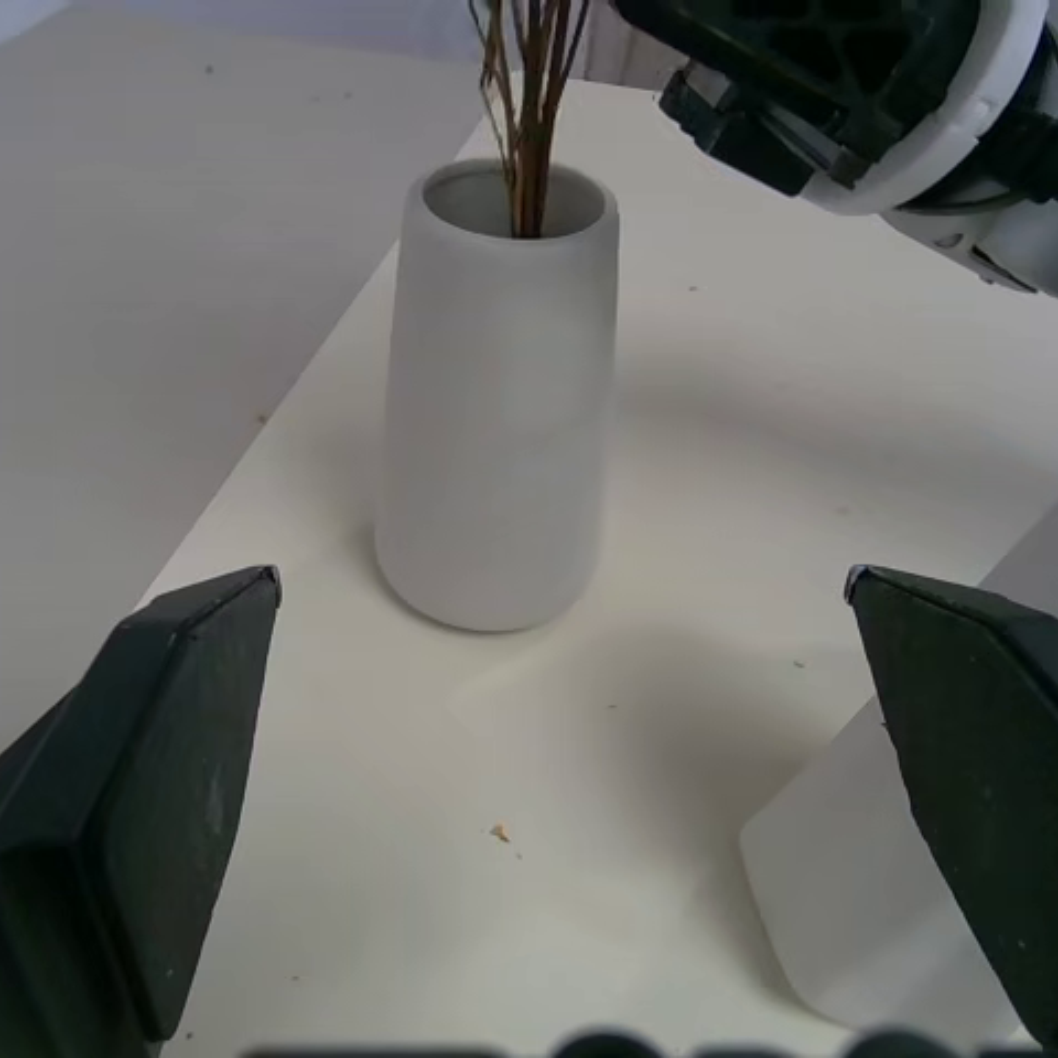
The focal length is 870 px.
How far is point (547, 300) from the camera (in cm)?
22.3
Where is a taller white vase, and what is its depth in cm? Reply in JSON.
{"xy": [499, 397], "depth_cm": 24.0}
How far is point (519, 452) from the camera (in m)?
0.25
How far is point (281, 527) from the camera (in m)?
0.34
